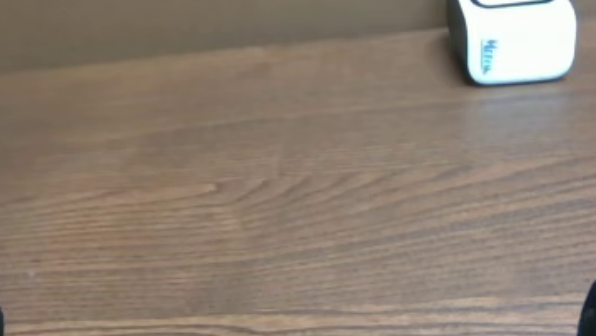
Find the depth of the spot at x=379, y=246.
34 cm or so.
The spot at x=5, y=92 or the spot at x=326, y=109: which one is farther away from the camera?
The spot at x=5, y=92 is more distant.
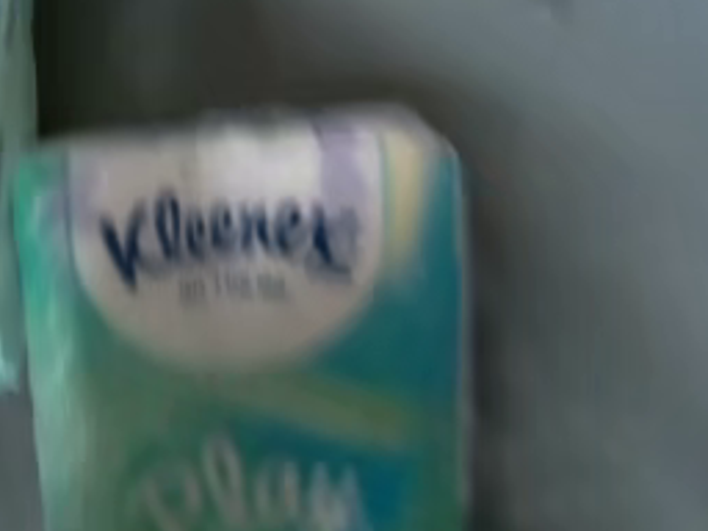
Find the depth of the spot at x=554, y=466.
14 cm or so.
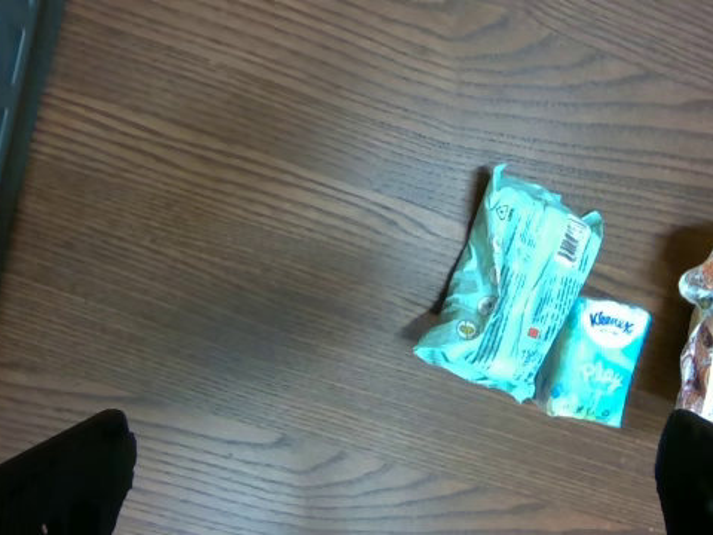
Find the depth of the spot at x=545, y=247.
27 cm or so.
